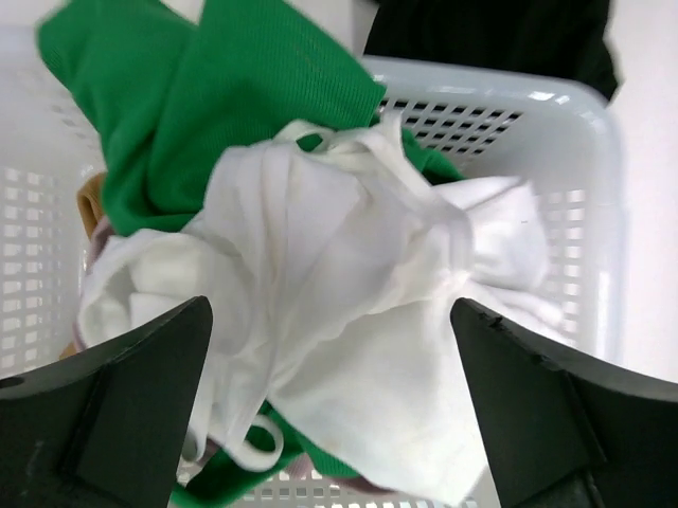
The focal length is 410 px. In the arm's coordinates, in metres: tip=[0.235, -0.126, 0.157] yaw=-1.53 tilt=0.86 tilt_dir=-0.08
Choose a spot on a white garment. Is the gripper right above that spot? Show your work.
White garment: at (331, 259)
Going straight down, the gripper lands at: (331, 307)
Gap right in the picture ≈ -0.001 m
Gap up in the picture ≈ 0.019 m
Picture right, in the arm's axes = (cos(yaw), sin(yaw)) = (cos(-1.53), sin(-1.53)) = (0.041, -0.999)
Picture up, in the arm's axes = (-sin(yaw), cos(yaw)) = (0.999, 0.041)
Move = gap right × picture right + gap up × picture up = -0.001 × (0.041, -0.999) + 0.019 × (0.999, 0.041) = (0.019, 0.002) m
Target = tip + move = (0.235, -0.126) + (0.019, 0.002) = (0.254, -0.124) m
Length of the move = √(0.019² + 0.002²) = 0.019 m
Lined up (within 0.02 m)? 0.019 < 0.02, so yes
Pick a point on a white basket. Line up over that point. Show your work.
White basket: at (545, 131)
Going straight down, the gripper lands at: (331, 307)
Gap right in the picture ≈ 0.123 m
Gap up in the picture ≈ 0.090 m
Picture right, in the arm's axes = (cos(yaw), sin(yaw)) = (cos(-1.53), sin(-1.53)) = (0.041, -0.999)
Picture up, in the arm's axes = (-sin(yaw), cos(yaw)) = (0.999, 0.041)
Move = gap right × picture right + gap up × picture up = 0.123 × (0.041, -0.999) + 0.090 × (0.999, 0.041) = (0.095, -0.119) m
Target = tip + move = (0.235, -0.126) + (0.095, -0.119) = (0.330, -0.245) m
Length of the move = √(0.095² + (-0.119)²) = 0.152 m
Lined up to begin with (within 0.02 m)? 0.152 ≥ 0.02, so no
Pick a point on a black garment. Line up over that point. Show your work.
Black garment: at (545, 37)
Going straight down, the gripper lands at: (331, 307)
Gap right in the picture ≈ 0.137 m
Gap up in the picture ≈ 0.154 m
Picture right, in the arm's axes = (cos(yaw), sin(yaw)) = (cos(-1.53), sin(-1.53)) = (0.041, -0.999)
Picture up, in the arm's axes = (-sin(yaw), cos(yaw)) = (0.999, 0.041)
Move = gap right × picture right + gap up × picture up = 0.137 × (0.041, -0.999) + 0.154 × (0.999, 0.041) = (0.159, -0.131) m
Target = tip + move = (0.235, -0.126) + (0.159, -0.131) = (0.394, -0.257) m
Length of the move = √(0.159² + (-0.131)²) = 0.206 m
Lined up to begin with (within 0.02 m)? 0.206 ≥ 0.02, so no
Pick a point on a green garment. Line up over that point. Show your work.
Green garment: at (173, 92)
Going straight down, the gripper lands at: (331, 307)
Gap right in the picture ≈ -0.064 m
Gap up in the picture ≈ 0.085 m
Picture right, in the arm's axes = (cos(yaw), sin(yaw)) = (cos(-1.53), sin(-1.53)) = (0.041, -0.999)
Picture up, in the arm's axes = (-sin(yaw), cos(yaw)) = (0.999, 0.041)
Move = gap right × picture right + gap up × picture up = -0.064 × (0.041, -0.999) + 0.085 × (0.999, 0.041) = (0.082, 0.067) m
Target = tip + move = (0.235, -0.126) + (0.082, 0.067) = (0.317, -0.059) m
Length of the move = √(0.082² + 0.067²) = 0.106 m
Lined up to begin with (within 0.02 m)? 0.106 ≥ 0.02, so no
